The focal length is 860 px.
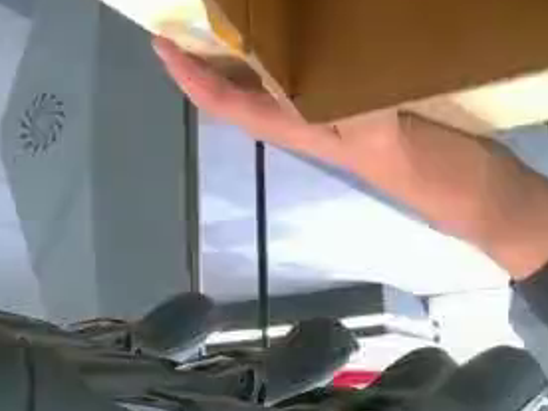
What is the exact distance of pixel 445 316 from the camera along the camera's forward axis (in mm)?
5413

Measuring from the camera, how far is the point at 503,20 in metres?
0.229

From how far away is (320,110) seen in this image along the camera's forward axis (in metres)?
0.253

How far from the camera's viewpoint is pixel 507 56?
226 mm

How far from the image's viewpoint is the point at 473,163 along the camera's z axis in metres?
0.630

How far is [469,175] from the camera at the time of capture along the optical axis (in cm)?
62.9

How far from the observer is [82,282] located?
117.5 cm

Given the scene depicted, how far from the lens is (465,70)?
0.231 m

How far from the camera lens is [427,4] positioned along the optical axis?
0.795 ft
